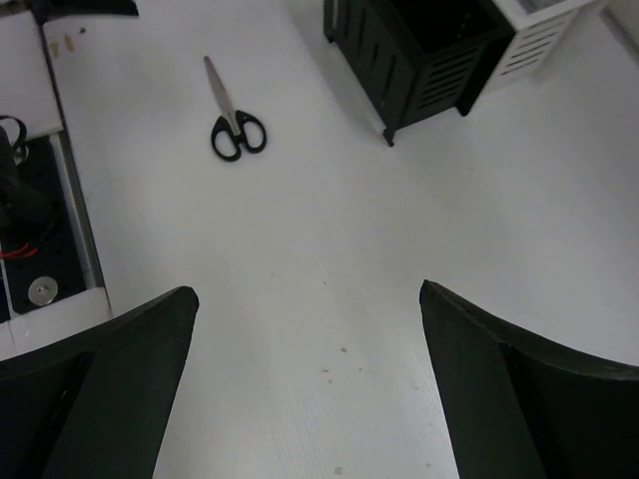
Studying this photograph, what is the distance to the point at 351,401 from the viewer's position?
14.88 inches

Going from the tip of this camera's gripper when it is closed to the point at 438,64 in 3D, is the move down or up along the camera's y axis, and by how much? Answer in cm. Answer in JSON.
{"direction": "up", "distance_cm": 18.3}

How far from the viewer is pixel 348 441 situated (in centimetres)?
36.7

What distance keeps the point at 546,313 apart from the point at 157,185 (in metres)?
0.442

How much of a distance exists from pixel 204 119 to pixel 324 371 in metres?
0.321

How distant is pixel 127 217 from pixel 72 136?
0.131 meters

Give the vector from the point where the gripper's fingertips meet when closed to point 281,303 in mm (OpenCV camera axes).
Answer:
(-36, 44, 257)

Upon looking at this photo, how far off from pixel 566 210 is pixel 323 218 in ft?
0.893

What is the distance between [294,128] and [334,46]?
0.433ft

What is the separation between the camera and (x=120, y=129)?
466 millimetres

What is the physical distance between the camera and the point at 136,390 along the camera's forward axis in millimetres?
102

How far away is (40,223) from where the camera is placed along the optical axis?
405 millimetres

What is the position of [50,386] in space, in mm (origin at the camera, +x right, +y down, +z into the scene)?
(-49, 26, 70)

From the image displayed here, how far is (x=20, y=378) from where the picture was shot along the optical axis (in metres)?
0.066

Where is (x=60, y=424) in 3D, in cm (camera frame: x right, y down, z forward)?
(-4.9, 3.4, 7.3)

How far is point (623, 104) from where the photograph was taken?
0.480 m

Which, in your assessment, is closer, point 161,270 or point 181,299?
point 181,299

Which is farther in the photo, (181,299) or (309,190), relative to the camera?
(309,190)

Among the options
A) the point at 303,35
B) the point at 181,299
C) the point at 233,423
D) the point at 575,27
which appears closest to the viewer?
the point at 181,299

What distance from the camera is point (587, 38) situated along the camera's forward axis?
511 millimetres

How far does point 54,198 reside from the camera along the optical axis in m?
0.431

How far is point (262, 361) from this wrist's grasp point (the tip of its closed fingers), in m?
0.264

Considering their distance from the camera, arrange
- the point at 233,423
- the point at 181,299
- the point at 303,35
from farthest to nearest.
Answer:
the point at 303,35 → the point at 233,423 → the point at 181,299

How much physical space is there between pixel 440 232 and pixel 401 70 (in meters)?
0.172

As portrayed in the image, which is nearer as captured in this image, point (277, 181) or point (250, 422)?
point (250, 422)

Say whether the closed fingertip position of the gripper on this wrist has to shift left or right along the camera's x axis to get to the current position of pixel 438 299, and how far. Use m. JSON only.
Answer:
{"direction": "right", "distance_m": 0.043}

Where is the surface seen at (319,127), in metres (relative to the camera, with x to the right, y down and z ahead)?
(-0.003, -0.137, 0.468)
